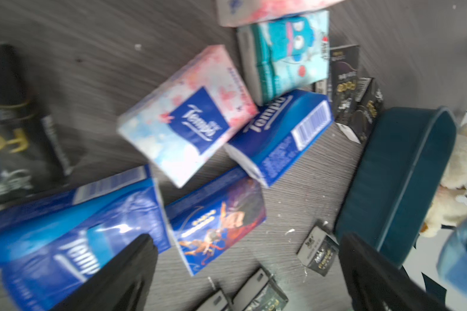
Q1. To bring the blue packet at [279, 135] into the middle of the view after focusing on the black packet at [10, 158], should I tell the operator to pan right or left?
A1. right

Q2. Were the two exactly the same model, which would appear bigger in this gripper's view, the black packet at [10, 158] or the blue packet at [279, 135]?
A2. the black packet

Q3. Which way would a fan aimed from the black packet at [10, 158] at the blue packet at [279, 135] push the air, right or left as seen by the camera?
A3. right

